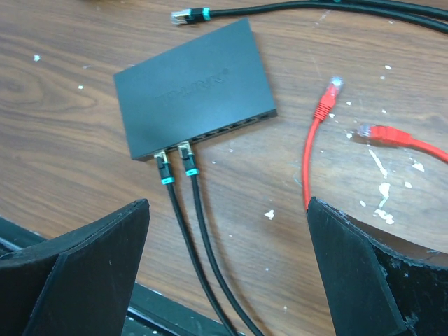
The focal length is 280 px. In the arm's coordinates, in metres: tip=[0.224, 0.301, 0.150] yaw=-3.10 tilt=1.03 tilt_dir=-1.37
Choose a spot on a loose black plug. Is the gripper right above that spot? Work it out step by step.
Loose black plug: at (183, 14)
Where the gripper would land: (263, 207)
Error right in the picture ≈ -0.080 m
Error up in the picture ≈ 0.212 m
Picture right, in the arm's axes = (cos(yaw), sin(yaw)) = (cos(-3.10), sin(-3.10)) = (-0.999, -0.042)
Picture up, in the arm's axes = (-sin(yaw), cos(yaw)) = (0.042, -0.999)
Move = error right * picture right + error up * picture up = -0.080 * (-0.999, -0.042) + 0.212 * (0.042, -0.999) = (0.089, -0.208) m
Target = tip + move = (0.224, 0.301) + (0.089, -0.208) = (0.313, 0.093) m
Length of the move = sqrt(0.089^2 + (-0.208)^2) = 0.226 m
Lined up (within 0.02 m)? 0.226 >= 0.02, so no
